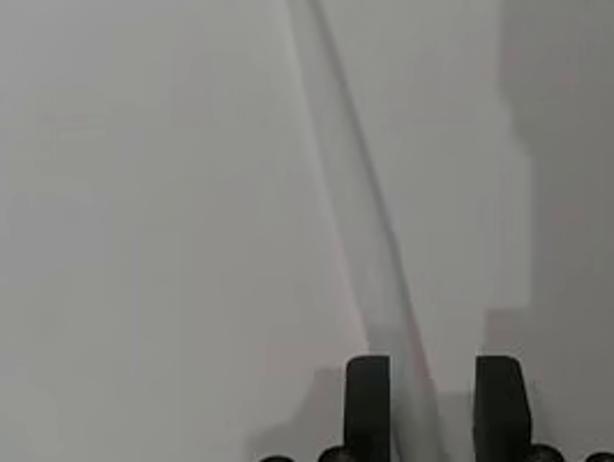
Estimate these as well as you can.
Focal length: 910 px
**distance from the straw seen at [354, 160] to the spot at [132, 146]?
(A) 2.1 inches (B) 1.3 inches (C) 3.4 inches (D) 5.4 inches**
(A)

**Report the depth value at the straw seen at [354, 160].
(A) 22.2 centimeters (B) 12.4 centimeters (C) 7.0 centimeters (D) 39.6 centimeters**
(A)

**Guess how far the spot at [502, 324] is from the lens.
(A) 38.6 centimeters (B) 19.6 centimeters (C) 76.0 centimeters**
(B)

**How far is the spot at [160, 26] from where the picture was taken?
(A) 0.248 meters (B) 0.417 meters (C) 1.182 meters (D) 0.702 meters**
(A)

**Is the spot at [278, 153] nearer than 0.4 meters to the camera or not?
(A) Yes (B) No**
(A)

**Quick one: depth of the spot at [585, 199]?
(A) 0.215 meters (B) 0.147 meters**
(A)

